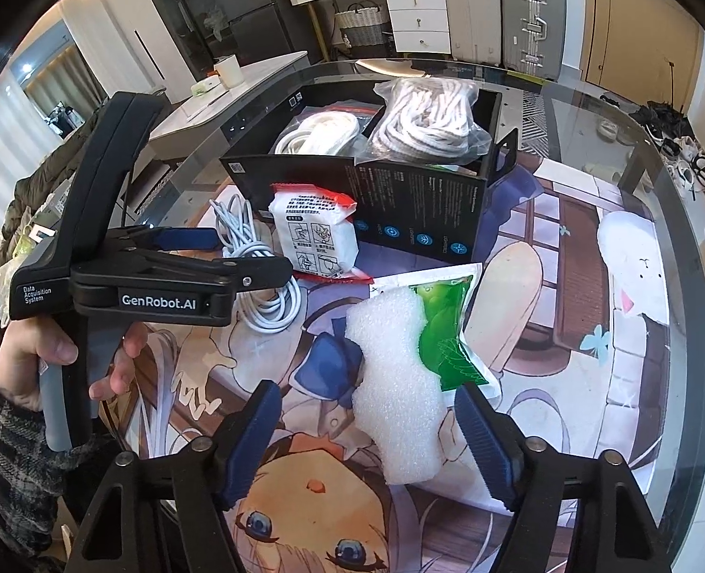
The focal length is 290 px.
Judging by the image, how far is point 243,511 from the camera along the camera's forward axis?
13.0 cm

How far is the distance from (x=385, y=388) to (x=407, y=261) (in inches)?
3.70

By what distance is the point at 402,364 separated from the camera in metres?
0.13

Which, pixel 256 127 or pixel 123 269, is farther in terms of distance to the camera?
pixel 256 127

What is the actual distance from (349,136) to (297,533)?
264mm

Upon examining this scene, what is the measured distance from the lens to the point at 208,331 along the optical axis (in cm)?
20.0

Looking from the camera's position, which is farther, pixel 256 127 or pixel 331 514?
pixel 256 127

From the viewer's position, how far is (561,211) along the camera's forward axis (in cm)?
18.5

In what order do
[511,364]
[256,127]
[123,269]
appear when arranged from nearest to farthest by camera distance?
[123,269] → [511,364] → [256,127]

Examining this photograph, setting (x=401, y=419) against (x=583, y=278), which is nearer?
(x=401, y=419)

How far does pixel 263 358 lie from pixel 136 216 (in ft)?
2.32

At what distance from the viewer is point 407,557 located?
10.1cm

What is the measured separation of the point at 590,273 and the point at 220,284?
0.733ft

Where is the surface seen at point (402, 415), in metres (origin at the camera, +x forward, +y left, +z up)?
(0.115, -0.021, -0.055)

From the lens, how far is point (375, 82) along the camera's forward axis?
0.20 m

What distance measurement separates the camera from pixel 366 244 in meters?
0.20

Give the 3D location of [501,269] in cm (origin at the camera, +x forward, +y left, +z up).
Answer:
(17.3, -9.6, 1.3)

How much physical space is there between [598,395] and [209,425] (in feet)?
0.81

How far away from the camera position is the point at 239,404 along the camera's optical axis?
167 millimetres

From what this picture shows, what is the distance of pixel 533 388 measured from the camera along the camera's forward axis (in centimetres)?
13.2

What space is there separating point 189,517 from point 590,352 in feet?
0.67

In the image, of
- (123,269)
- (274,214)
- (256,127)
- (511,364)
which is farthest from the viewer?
(256,127)

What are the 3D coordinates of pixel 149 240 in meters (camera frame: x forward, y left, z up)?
(0.181, 0.154, 0.038)
